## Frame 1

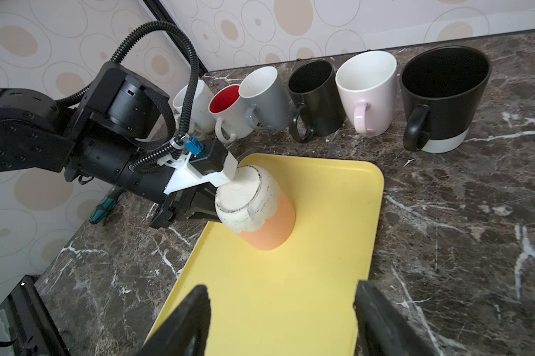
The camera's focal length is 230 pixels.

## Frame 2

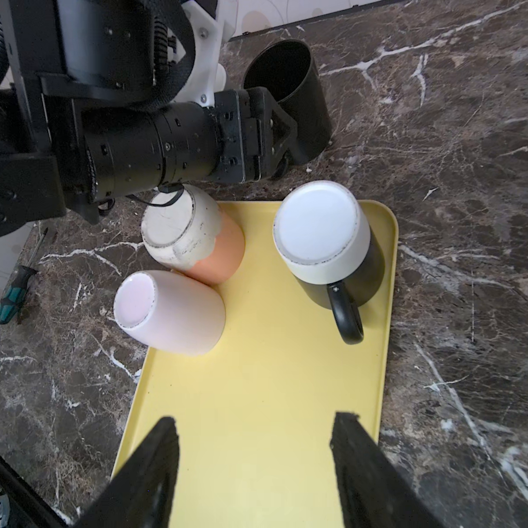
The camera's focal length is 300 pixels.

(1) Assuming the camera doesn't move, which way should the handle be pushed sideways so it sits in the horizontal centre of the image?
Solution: left
